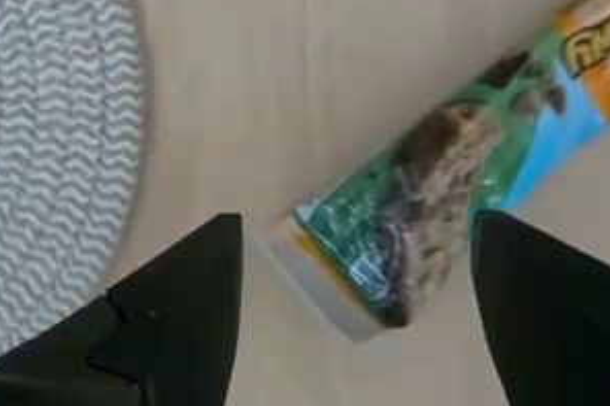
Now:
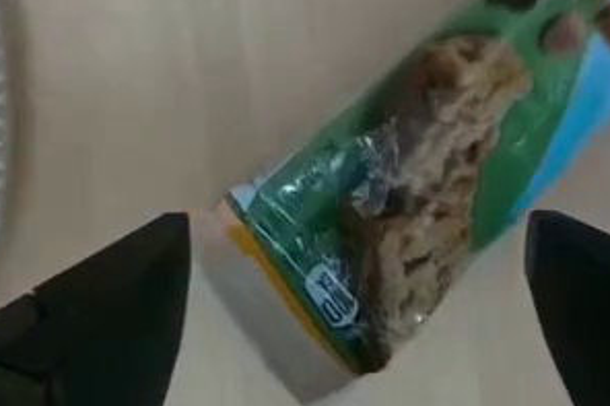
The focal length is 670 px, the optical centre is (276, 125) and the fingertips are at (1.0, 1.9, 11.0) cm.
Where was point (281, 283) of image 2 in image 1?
[332, 270]
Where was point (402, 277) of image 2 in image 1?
[421, 261]
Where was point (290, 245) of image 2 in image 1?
[339, 244]
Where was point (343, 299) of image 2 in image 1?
[378, 281]
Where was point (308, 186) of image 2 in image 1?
[354, 201]
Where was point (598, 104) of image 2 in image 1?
[551, 152]
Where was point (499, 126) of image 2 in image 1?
[485, 162]
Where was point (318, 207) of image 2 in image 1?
[361, 215]
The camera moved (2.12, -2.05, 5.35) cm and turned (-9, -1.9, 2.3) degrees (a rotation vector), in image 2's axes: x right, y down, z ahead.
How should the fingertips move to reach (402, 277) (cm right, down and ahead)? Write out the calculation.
Same point in image 1: (421, 261)
Lens distortion: small
With the camera's turn undone = (421, 261) rotated by (9, 1.9, -2.3) degrees = (445, 148)
Parallax in y = 148 - 277 = -129 px
Pixels from centre = 148 - 125 = 23 px
Depth = (focal length × move down - pixels from centre × move ahead) / parallax = (670 × (-2.05) - 23 × 5.35) / (-129) = (-1373.5 - 123.05) / (-129) = -1496.55 / (-129) = 11.6 cm
Right of the camera = (x - centre x) × depth / focal length = (402 - 276) × 11.6 / 670 = 2.2 cm
Down from the camera = (y - centre y) × depth / focal length = (277 - 125) × 11.6 / 670 = 2.6 cm
From the fingertips = (right, down, depth) - fingertips = (2.2, 2.6, 11.6) - (1.0, 1.9, 11.0) = (1.2, 0.7, 0.6) cm
Is that point where the fingertips would close? yes
